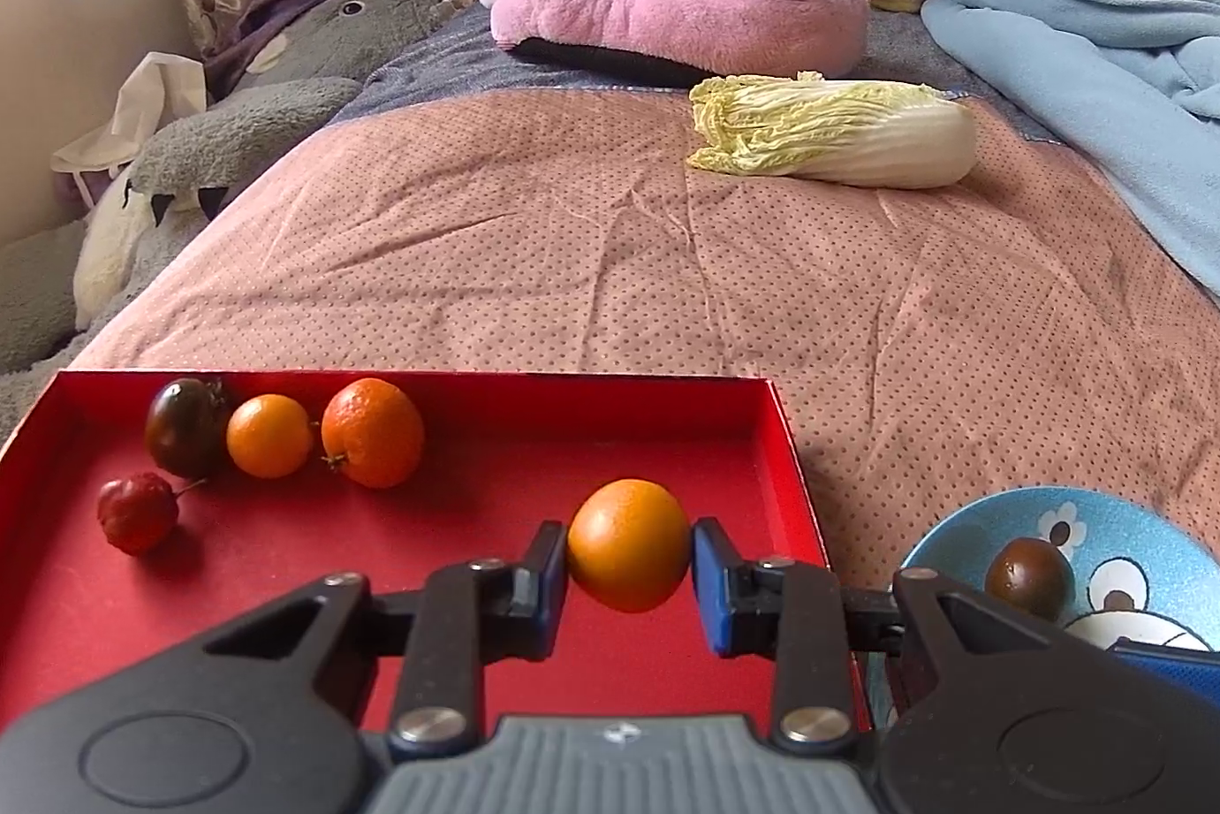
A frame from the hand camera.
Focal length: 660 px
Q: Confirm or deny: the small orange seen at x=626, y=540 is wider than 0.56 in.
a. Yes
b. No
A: a. Yes
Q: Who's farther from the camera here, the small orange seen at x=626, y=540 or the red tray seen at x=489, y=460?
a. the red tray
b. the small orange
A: a. the red tray
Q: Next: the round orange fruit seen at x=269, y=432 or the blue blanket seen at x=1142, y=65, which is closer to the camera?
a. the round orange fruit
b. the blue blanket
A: a. the round orange fruit
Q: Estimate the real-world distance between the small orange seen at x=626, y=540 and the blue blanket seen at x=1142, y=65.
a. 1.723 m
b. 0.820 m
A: b. 0.820 m
